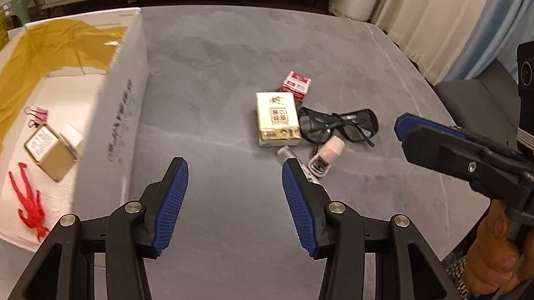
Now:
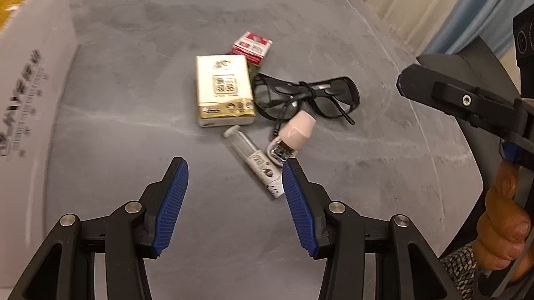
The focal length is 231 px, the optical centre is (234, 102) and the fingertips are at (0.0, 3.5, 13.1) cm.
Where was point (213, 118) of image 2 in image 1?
[270, 140]
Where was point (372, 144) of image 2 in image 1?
[388, 162]
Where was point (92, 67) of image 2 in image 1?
[166, 95]
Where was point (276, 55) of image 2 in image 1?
[314, 91]
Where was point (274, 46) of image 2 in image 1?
[312, 83]
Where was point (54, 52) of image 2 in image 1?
[138, 80]
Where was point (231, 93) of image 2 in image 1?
[284, 121]
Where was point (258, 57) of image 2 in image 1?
[302, 94]
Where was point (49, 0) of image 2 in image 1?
[135, 37]
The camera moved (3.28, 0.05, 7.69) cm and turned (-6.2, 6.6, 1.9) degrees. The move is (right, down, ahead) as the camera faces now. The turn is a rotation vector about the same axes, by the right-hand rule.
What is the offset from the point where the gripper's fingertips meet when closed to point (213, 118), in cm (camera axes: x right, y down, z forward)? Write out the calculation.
Match in image 1: (270, 140)
Lens distortion: small
With the camera's turn undone = (270, 140) rotated by (6.2, -6.6, -1.9) degrees = (244, 114)
Disparity in x = 244 - 213 = 31 px
Pixels from centre = 244 - 234 = 10 px
Depth = (focal length * move right - pixels from centre * move ahead) / disparity = (231 * 3.28 - 10 * 7.69) / 31 = (757.68 - 76.9) / 31 = 680.78 / 31 = 22.0 cm
Right of the camera = (x - centre x) * depth / focal length = (213 - 234) * 22.0 / 231 = -2.0 cm
Down from the camera = (y - centre y) * depth / focal length = (118 - 102) * 22.0 / 231 = 1.5 cm
From the fingertips = (right, down, depth) - fingertips = (-2.0, 1.5, 22.0) - (0.0, 3.5, 13.1) = (-2.0, -2.0, 8.9) cm
Between the fingers? no
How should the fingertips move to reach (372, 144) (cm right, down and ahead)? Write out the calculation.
Match in image 1: (388, 162)
Lens distortion: too large to triangulate
Depth by eye ≈ 25.6 cm
Right of the camera ≈ 17.8 cm
Down from the camera ≈ 5.3 cm
From the fingertips = (right, down, depth) - fingertips = (17.8, 5.3, 25.6) - (0.0, 3.5, 13.1) = (17.8, 1.8, 12.5) cm
Between the fingers? no
